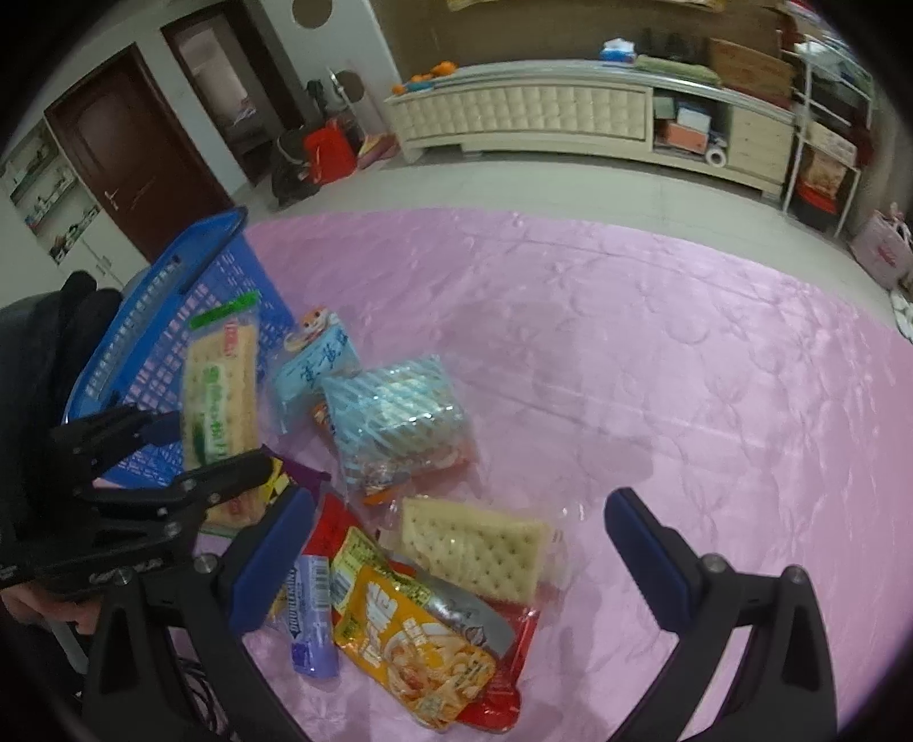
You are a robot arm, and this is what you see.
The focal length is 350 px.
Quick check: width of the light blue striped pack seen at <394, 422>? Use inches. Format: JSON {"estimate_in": 3.1}
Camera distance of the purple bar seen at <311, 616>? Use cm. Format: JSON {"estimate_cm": 16.5}
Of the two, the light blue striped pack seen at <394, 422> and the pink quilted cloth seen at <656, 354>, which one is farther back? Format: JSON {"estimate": "pink quilted cloth"}
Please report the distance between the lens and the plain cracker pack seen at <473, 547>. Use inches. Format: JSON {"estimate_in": 6.8}
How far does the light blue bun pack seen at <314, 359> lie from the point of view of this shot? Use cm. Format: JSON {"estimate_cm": 23.1}
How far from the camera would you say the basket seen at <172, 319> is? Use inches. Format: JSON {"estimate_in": 7.1}
